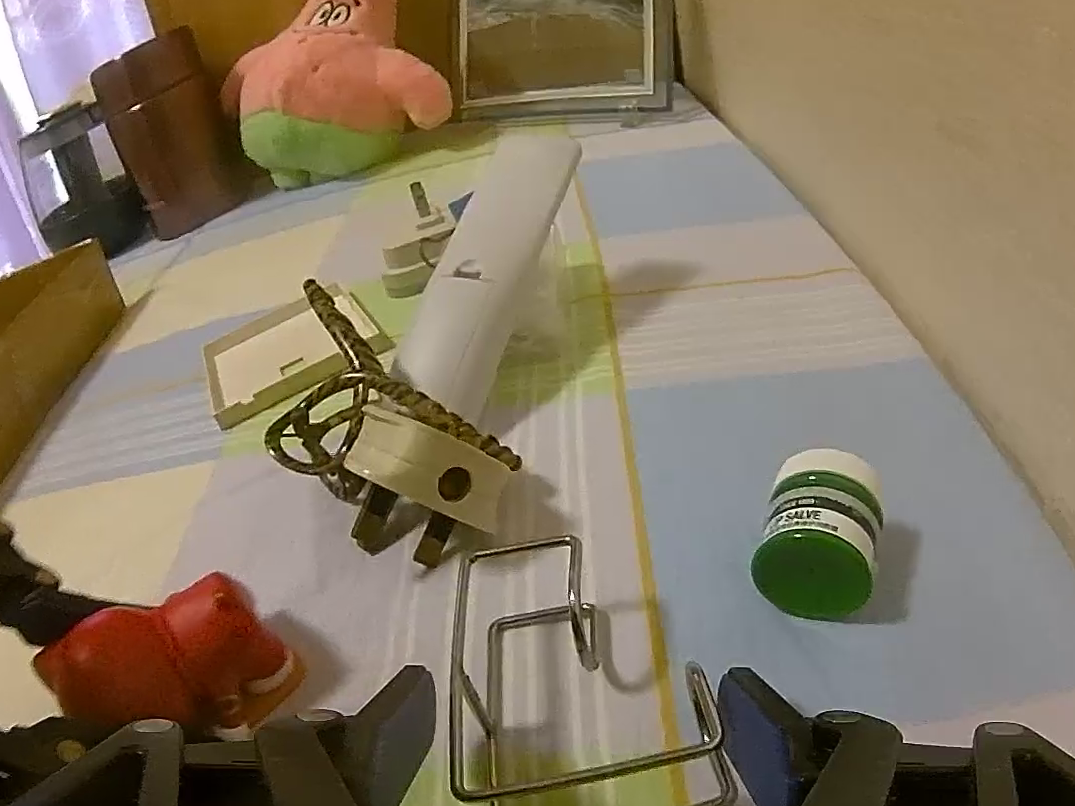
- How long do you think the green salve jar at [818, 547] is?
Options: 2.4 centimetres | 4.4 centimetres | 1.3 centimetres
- 4.4 centimetres
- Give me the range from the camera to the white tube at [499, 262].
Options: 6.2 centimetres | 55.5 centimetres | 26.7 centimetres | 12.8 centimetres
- 26.7 centimetres
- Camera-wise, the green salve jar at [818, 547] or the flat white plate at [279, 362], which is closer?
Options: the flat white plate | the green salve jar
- the green salve jar
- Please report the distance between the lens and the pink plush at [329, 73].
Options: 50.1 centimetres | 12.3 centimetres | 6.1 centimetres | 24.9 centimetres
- 50.1 centimetres
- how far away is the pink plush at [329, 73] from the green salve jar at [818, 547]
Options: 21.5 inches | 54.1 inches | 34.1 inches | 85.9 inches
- 21.5 inches
